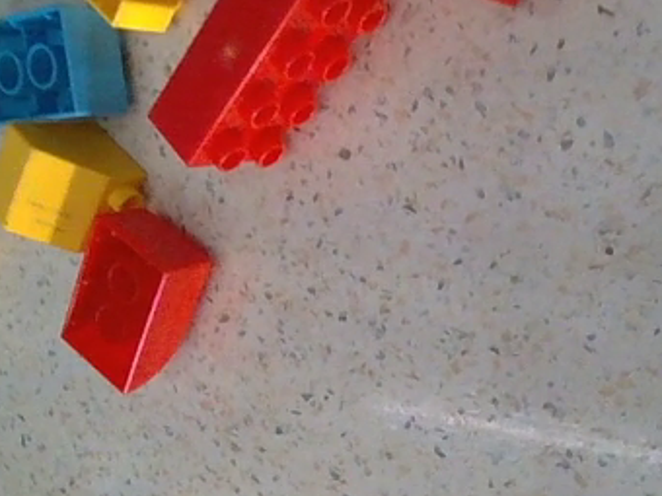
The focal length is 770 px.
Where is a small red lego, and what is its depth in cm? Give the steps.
Pixel: (143, 277)
Edge pixels: (103, 373), (165, 217)
Span in pixels = √((165 - 103)² + (373 - 217)²) = 168 px
True span ≈ 5.2 cm
Depth = focal length · true span / span in pixels = 770 · 5.2 / 168 = 23.8 cm
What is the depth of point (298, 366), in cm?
23.2
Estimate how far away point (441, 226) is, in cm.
20.1
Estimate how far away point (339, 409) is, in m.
0.228
